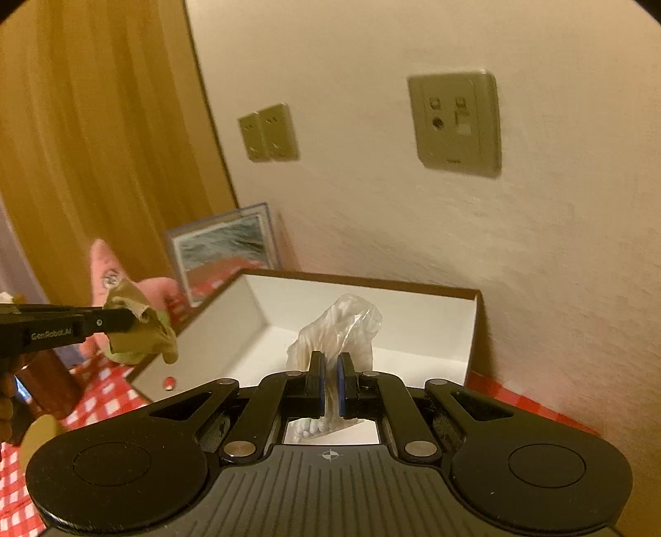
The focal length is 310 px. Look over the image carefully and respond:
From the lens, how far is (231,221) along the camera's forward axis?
538 mm

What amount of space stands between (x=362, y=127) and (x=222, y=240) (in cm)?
34.7

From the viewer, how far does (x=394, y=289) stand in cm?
34.5

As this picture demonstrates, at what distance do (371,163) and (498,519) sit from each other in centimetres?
34.4

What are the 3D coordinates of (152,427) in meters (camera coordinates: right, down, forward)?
(-0.044, 0.035, 0.062)

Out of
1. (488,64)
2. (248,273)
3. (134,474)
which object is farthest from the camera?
(248,273)

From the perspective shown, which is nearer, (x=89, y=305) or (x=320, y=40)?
(x=320, y=40)

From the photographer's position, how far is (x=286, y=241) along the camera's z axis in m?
0.59

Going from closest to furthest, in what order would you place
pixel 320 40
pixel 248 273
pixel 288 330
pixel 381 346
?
pixel 320 40 < pixel 381 346 < pixel 248 273 < pixel 288 330

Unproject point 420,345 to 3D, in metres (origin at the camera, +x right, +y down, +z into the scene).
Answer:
(0.115, 0.076, 0.378)

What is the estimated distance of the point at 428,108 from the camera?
232 mm

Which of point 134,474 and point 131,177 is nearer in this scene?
point 134,474

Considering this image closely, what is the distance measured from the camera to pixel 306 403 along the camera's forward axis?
0.317 feet

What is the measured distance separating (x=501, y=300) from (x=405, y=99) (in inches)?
8.61

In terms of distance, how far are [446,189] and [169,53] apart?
2.097ft

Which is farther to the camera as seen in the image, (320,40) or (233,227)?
(233,227)

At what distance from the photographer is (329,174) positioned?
1.308 ft

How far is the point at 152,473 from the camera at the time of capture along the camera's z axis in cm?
4.7

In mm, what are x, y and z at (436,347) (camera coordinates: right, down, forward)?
(134, 77, 367)

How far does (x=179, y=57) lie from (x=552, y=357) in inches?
32.44

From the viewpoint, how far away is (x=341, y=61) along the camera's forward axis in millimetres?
274

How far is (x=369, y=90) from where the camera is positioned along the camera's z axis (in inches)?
10.75

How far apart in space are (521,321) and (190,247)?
0.55 m
